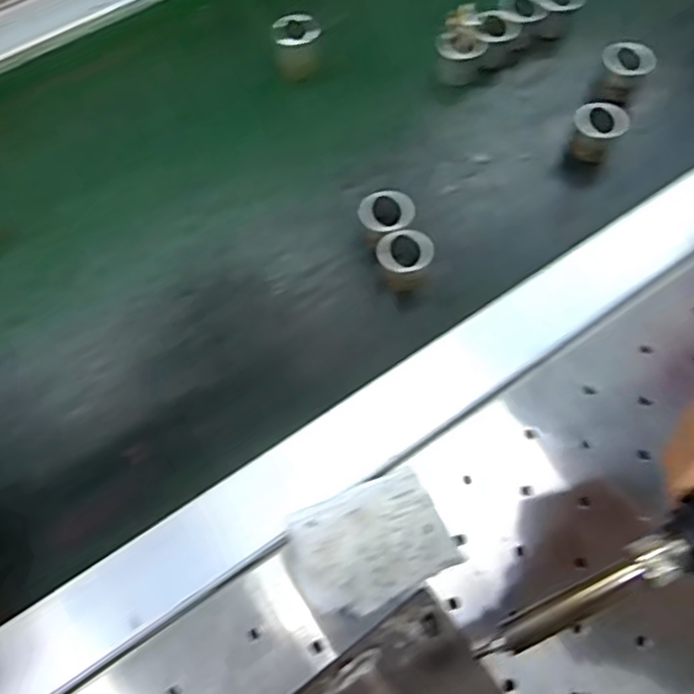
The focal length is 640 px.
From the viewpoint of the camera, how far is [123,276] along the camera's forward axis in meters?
0.349

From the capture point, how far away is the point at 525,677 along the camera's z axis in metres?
0.275

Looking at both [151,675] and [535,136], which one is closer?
[151,675]

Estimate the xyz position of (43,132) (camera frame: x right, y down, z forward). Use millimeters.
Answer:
(-182, -128, 386)

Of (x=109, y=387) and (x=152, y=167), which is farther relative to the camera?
(x=152, y=167)

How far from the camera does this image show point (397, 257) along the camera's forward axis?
1.078ft

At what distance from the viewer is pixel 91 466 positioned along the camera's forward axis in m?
0.302

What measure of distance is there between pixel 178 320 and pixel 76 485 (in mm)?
95

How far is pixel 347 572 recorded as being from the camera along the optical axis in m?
0.278

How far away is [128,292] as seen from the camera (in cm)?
34.5

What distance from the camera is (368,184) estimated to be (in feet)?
1.223

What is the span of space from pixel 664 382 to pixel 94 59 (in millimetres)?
382

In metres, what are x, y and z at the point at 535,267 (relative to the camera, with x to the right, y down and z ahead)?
(0.104, -0.044, 0.357)

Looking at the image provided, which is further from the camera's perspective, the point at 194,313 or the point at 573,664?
the point at 194,313

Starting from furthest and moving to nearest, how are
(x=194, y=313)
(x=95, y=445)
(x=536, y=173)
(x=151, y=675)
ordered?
(x=536, y=173), (x=194, y=313), (x=95, y=445), (x=151, y=675)

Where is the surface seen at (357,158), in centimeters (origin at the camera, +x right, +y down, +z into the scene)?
(0.6, -11.2, 38.3)

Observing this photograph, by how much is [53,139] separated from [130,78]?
6.1 centimetres

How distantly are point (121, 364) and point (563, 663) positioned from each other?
0.249 meters

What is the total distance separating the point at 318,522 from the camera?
28.8 cm

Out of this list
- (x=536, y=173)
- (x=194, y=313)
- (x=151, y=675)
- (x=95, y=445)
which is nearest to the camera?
(x=151, y=675)

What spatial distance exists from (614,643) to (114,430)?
247 millimetres

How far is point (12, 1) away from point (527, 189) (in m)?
0.353

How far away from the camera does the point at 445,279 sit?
348 millimetres
